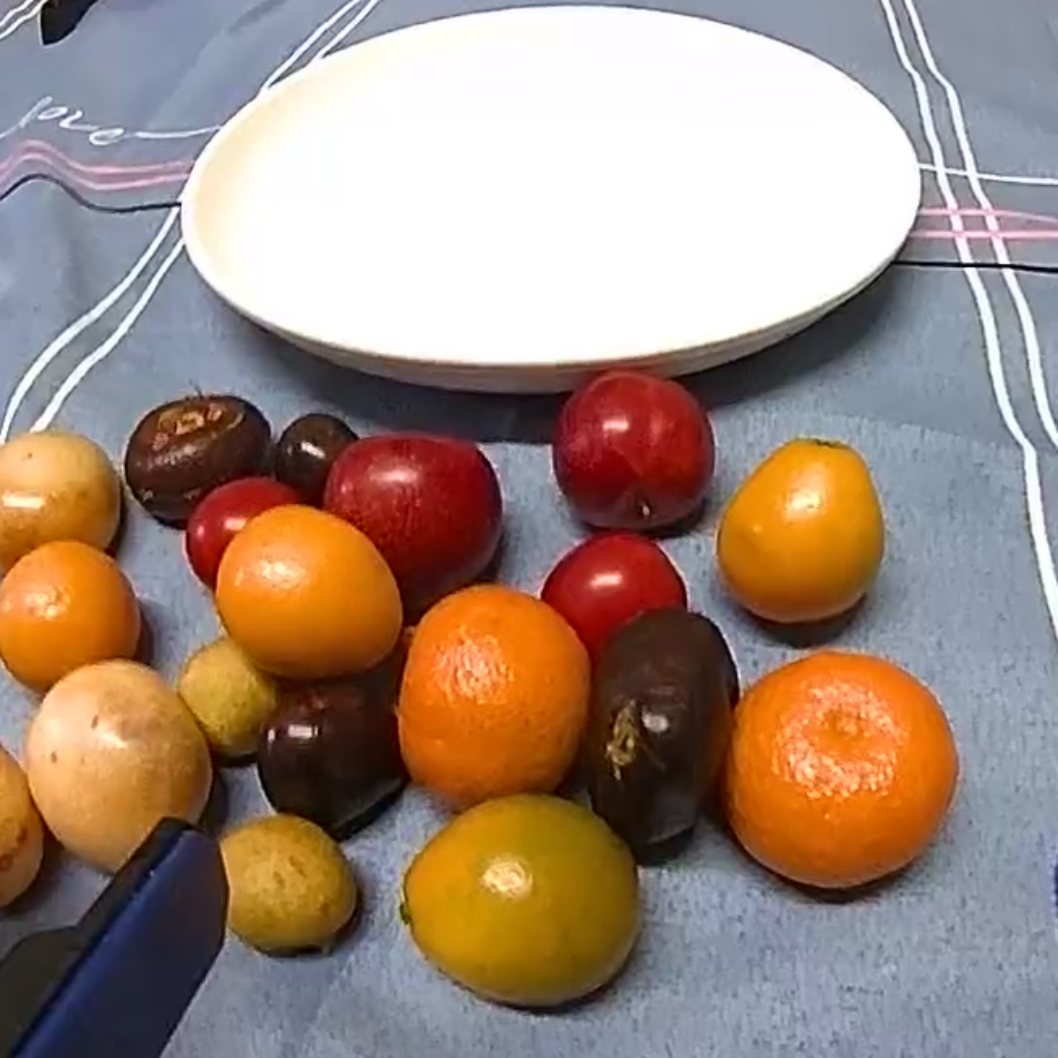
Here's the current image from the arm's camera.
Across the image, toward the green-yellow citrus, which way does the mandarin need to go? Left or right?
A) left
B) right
A) left
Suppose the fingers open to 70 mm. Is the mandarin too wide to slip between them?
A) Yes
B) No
B) No
